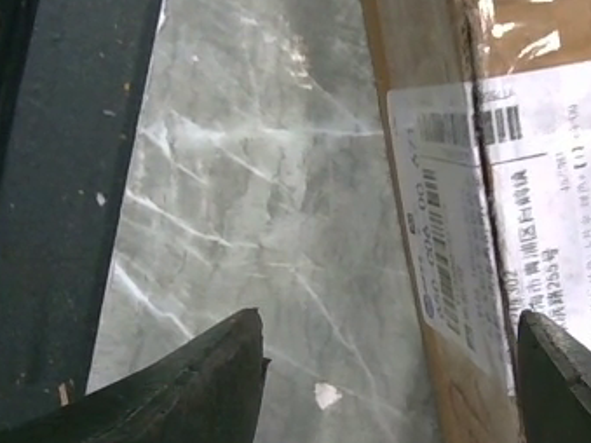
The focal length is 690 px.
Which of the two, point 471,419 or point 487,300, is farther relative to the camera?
point 471,419

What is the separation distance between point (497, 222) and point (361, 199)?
0.240 ft

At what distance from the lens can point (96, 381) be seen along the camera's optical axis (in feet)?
0.690

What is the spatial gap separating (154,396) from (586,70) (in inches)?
4.39

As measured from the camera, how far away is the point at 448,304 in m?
0.191

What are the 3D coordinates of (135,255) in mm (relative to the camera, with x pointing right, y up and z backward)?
(-45, -10, -208)

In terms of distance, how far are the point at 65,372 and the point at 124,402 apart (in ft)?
0.399

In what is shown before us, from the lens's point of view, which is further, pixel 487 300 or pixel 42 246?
pixel 42 246

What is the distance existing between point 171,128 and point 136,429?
0.428 feet

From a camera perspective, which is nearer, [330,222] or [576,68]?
[576,68]

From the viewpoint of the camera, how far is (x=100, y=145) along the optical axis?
204mm

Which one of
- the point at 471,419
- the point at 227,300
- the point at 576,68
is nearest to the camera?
the point at 576,68

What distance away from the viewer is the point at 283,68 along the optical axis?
21.0cm

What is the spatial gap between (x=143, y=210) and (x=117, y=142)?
2.0 cm

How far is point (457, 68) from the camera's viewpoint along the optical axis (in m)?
0.150

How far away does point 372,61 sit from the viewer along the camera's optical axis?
0.702 feet

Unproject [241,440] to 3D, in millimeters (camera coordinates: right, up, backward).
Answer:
(-10, -40, -129)

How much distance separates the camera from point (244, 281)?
0.216 m

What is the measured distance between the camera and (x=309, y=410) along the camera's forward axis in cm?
22.6

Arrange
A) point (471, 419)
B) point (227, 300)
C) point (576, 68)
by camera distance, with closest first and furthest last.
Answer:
point (576, 68), point (471, 419), point (227, 300)

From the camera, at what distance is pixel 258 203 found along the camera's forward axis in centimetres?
21.3

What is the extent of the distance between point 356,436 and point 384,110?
0.358ft

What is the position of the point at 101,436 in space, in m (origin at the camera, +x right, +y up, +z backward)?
(-0.022, -0.025, -0.084)
